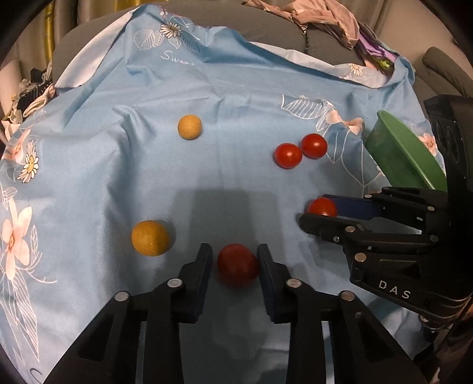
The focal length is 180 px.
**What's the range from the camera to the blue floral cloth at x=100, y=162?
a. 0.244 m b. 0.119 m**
b

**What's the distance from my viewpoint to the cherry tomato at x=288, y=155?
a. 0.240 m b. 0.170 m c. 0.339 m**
b

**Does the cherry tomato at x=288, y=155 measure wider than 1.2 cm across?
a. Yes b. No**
a

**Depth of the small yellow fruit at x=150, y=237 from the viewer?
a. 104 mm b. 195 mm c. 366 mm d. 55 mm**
a

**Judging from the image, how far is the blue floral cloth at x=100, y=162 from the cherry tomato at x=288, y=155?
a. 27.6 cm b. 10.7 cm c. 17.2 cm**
c

